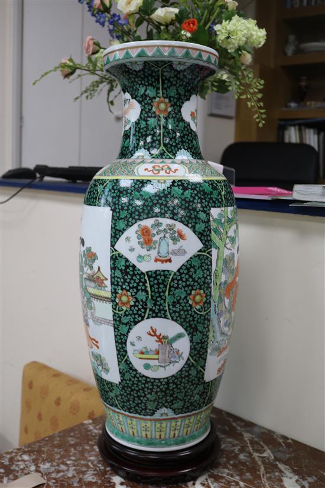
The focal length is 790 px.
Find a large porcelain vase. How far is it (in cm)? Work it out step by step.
Position in the image: (159, 257)
Endpoints: (156, 449), (159, 44)
Size in pixels = sqrt((159 - 156)^2 + (449 - 44)^2) = 405 px
Physical size ≈ 81.0 cm
Depth = focal length * physical size / size in pixels = 790 * 81.0 / 405 = 158.0 cm
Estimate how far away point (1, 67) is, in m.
3.142
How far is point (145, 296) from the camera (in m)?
1.546
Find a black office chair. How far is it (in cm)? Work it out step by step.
Position in the image: (272, 164)
Endpoints: (220, 161), (318, 166)
Size in pixels = sqrt((318 - 220)^2 + (166 - 161)^2) = 98 px
Physical size ≈ 45.4 cm
Depth = focal length * physical size / size in pixels = 790 * 45.4 / 98 = 366.0 cm
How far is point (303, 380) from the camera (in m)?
1.850
